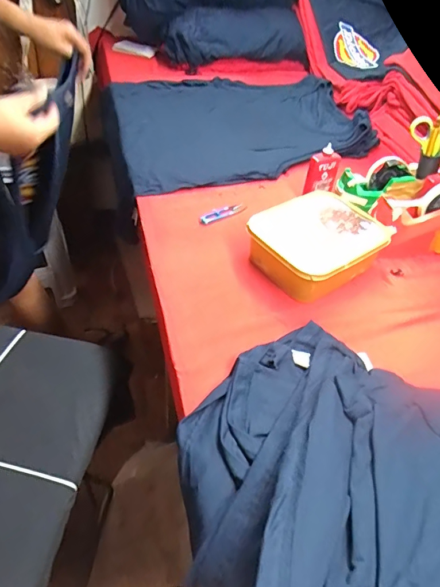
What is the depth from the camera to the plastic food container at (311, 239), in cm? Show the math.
Edges: (272, 206), (352, 279)
True size parallel to the image plane ≈ 17.8 cm
Size in pixels = sqrt((352 - 272)^2 + (279 - 206)^2) = 108 px
Focal length ≈ 430 px
Distance from the camera = focal length * true size / size in pixels = 430 * 17.8 / 108 = 70.9 cm
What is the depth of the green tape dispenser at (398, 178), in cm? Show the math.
Edges: (345, 198), (401, 160)
True size parallel to the image plane ≈ 13.3 cm
Size in pixels = sqrt((401 - 345)^2 + (198 - 160)^2) = 68 px
Distance from the camera = focal length * true size / size in pixels = 430 * 13.3 / 68 = 84.1 cm
